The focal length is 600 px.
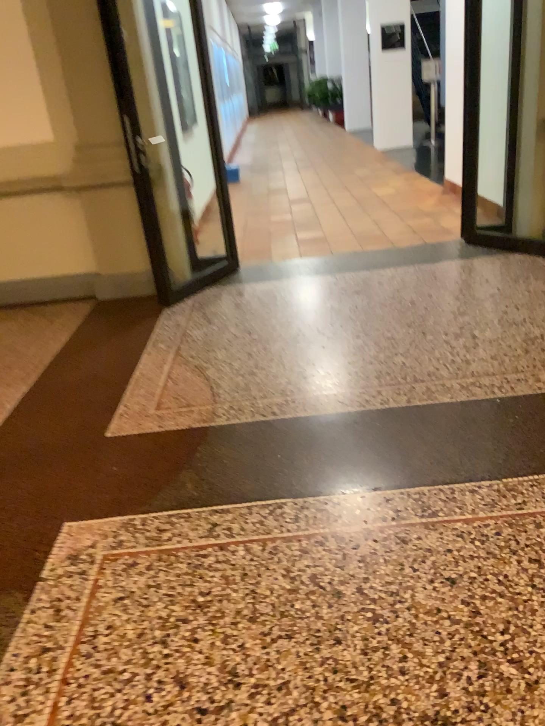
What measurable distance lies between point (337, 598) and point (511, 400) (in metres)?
1.24

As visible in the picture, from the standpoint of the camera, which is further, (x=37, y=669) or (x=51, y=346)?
(x=51, y=346)

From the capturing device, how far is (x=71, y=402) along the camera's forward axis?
2875mm

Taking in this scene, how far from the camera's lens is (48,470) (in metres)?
2.35

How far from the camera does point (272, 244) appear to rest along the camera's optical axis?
499 cm

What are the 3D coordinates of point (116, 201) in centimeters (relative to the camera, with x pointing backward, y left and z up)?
(-420, 108, 107)

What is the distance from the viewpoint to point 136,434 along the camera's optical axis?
2.54m

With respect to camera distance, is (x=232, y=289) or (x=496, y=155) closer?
(x=232, y=289)

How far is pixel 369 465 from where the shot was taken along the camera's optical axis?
2.15m

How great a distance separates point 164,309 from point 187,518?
2.16 m

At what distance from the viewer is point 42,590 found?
1.77 meters

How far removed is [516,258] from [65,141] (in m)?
3.18

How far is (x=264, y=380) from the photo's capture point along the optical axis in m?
2.87

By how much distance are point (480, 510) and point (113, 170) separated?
3342mm

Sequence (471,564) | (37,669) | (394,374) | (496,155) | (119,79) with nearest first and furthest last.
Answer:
(37,669), (471,564), (394,374), (119,79), (496,155)

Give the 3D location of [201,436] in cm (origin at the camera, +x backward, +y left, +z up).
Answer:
(-245, 28, -33)

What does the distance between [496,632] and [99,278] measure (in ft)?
12.1

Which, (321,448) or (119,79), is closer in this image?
(321,448)

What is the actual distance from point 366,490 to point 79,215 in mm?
3191

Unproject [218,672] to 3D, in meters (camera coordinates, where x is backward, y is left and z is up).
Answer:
(-1.47, 0.13, -0.77)

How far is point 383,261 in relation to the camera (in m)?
4.35

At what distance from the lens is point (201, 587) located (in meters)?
1.72

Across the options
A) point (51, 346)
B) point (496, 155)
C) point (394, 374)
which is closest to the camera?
point (394, 374)
